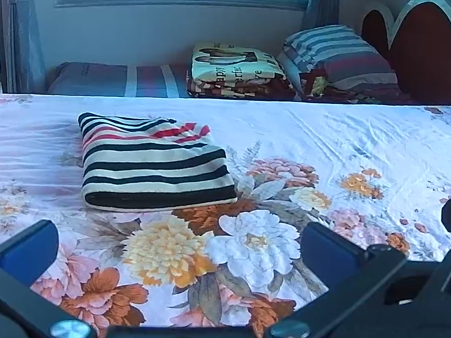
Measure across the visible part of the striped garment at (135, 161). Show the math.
Real size ≈ 18.4 cm
Endpoints: (83, 160), (225, 165)
Apparent size = √((225 − 83)² + (165 − 160)²) = 142 px
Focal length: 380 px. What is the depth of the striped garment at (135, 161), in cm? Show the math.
Distance = focal length × real size ÷ apparent size = 380 × 18.4 ÷ 142 = 49.2 cm
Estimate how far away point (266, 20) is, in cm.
227.1
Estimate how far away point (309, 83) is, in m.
1.80
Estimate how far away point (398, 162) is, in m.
0.62
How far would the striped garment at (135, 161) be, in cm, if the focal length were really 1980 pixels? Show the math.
Distance = focal length × real size ÷ apparent size = 1980 × 18.4 ÷ 142 = 256.6 cm
